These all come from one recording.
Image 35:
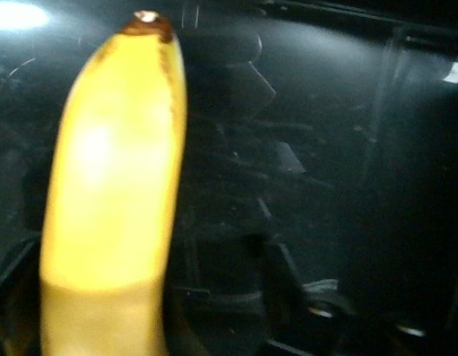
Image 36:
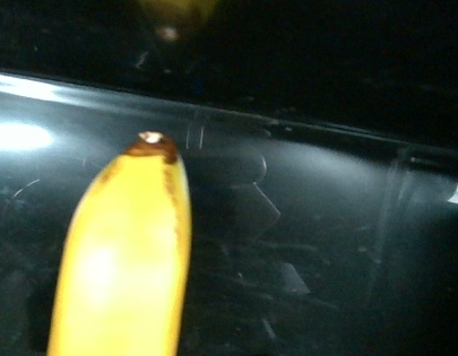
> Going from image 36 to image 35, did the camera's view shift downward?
yes
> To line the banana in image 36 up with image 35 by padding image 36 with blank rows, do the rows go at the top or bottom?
bottom
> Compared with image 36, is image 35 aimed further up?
no
